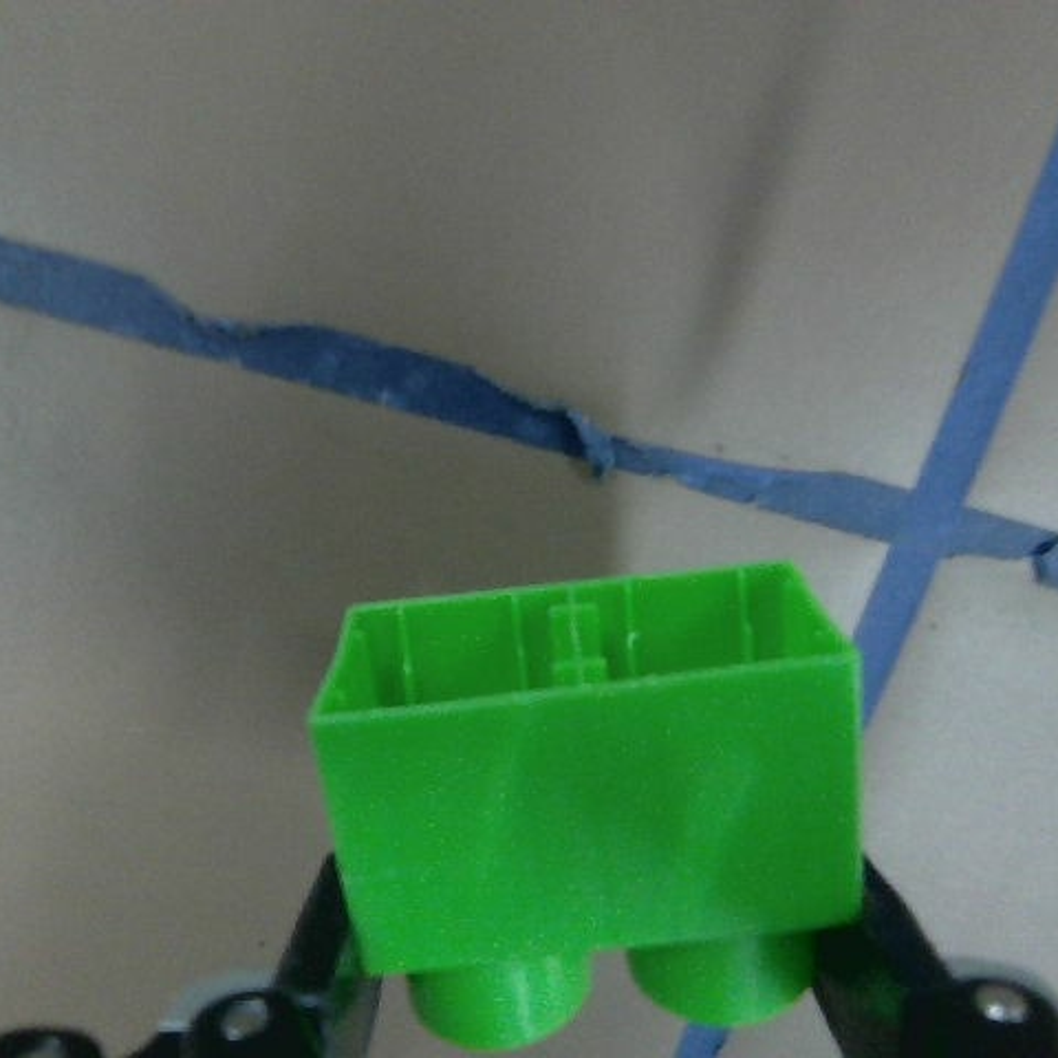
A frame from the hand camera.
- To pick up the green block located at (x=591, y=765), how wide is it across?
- 0.06m.
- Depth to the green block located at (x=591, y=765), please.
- 0.12m.
